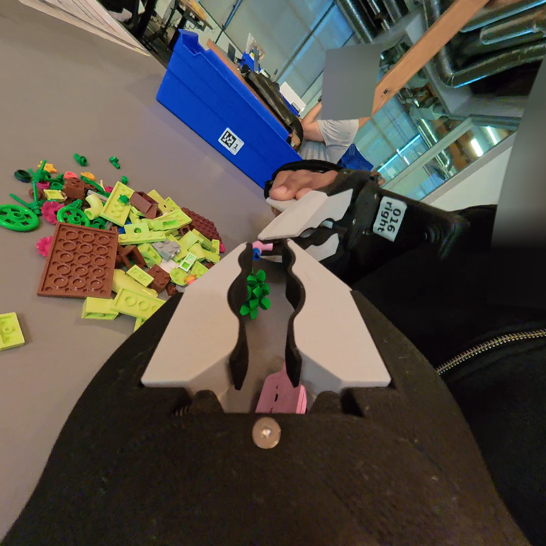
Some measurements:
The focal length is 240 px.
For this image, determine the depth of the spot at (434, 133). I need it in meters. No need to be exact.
Approximately 4.12 meters.
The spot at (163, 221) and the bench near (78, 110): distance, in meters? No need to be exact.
Approximately 0.17 meters.
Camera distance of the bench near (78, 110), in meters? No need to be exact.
Approximately 0.24 meters.
